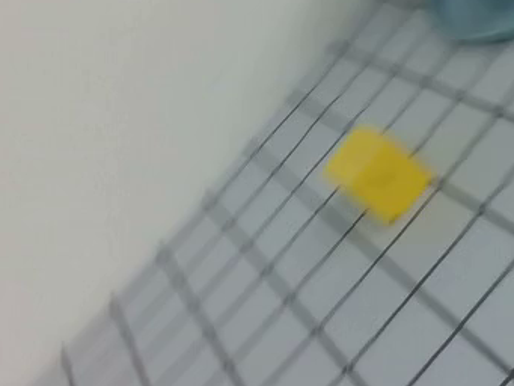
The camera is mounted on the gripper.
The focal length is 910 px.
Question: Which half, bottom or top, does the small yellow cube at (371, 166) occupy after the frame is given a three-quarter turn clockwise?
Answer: Top.

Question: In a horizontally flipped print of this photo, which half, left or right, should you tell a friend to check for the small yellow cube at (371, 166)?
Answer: Left.

